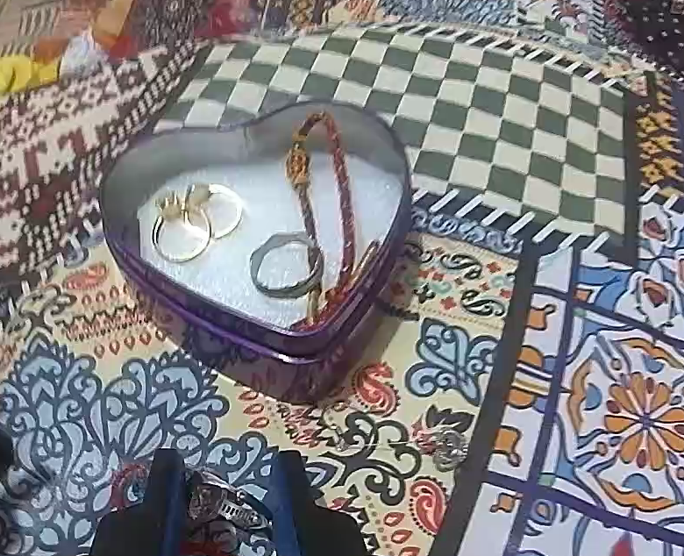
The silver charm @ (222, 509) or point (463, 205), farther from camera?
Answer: point (463, 205)
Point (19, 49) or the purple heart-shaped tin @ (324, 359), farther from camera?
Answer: point (19, 49)
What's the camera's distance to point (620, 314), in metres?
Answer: 0.166 m
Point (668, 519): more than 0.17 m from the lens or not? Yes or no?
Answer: no
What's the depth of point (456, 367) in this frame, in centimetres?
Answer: 15.7 cm
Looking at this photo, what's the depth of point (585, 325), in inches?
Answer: 6.5 in
